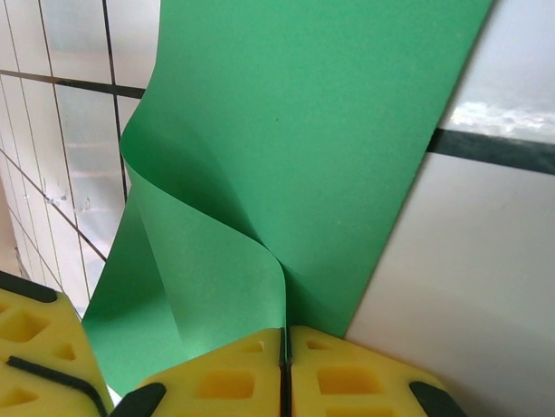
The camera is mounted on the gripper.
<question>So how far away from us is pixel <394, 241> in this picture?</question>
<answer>Estimated at 6.8 cm.</answer>
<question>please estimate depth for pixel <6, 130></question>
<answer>The depth is 40.1 cm.</answer>
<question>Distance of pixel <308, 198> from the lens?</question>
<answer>Its depth is about 8.0 cm.</answer>
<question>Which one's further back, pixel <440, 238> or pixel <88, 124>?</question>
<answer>I'd go with pixel <88, 124>.</answer>
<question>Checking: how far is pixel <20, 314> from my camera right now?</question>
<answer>9.4 cm or so.</answer>
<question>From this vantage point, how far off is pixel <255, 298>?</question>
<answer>Somewhere near 9.7 cm.</answer>
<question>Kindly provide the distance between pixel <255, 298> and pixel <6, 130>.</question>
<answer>Around 44.1 cm, point to point.</answer>
